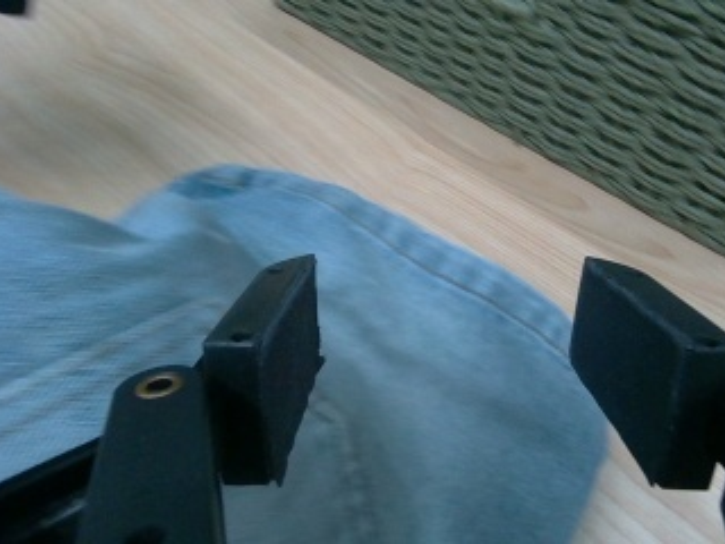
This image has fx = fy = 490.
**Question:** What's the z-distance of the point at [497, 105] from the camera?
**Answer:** 28.6 cm

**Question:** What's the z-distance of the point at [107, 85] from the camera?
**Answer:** 33.6 cm

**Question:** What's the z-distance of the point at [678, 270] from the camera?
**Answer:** 23.1 cm

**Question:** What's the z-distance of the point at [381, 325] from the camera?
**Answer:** 18.2 cm

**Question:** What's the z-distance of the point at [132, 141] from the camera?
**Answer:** 30.0 cm

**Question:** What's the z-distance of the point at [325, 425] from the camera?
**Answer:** 16.3 cm

